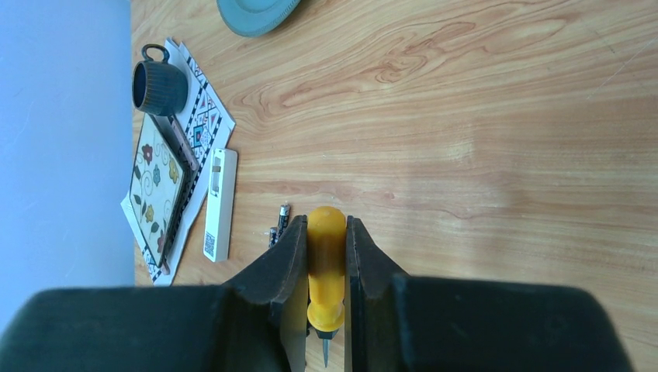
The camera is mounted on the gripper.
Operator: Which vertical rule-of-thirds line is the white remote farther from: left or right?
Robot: right
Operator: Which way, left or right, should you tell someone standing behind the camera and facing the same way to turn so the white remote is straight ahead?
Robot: left
